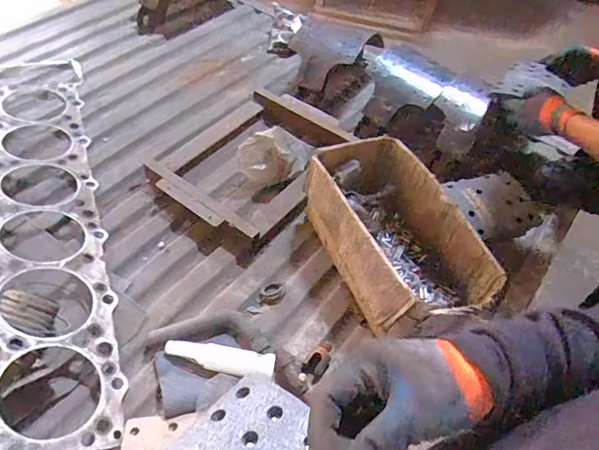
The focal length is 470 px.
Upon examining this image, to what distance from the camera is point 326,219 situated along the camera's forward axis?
36.49 inches

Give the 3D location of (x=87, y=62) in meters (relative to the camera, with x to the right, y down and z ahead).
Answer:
(-0.651, -0.501, 1.443)

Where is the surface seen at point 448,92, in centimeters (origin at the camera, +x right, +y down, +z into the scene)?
(38.4, -34.1, 120.7)

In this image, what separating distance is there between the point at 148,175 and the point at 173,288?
1.000 feet

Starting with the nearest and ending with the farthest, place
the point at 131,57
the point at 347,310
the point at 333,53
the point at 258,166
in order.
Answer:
1. the point at 347,310
2. the point at 258,166
3. the point at 333,53
4. the point at 131,57

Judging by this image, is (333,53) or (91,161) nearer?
(91,161)

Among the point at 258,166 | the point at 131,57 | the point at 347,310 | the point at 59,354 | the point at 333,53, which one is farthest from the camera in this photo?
the point at 131,57

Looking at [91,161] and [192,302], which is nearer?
[192,302]

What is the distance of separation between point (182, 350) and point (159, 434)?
0.140 m

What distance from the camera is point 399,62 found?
123.9 cm

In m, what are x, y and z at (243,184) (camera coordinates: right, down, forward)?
(-0.133, -0.096, 1.108)

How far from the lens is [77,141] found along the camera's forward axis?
117.4cm

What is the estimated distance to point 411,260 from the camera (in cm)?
98.8

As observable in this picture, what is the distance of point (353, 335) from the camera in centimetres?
89.2

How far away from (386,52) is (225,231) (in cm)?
68.1

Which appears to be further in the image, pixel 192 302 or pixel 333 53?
pixel 333 53

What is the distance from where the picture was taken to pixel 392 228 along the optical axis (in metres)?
1.019

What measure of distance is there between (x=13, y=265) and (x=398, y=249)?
2.446 feet

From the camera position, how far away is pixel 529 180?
115.2 centimetres

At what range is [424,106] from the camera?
1.202m

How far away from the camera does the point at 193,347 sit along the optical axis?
2.700 feet

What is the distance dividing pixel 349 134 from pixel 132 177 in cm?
54.5

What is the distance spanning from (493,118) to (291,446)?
3.064 feet
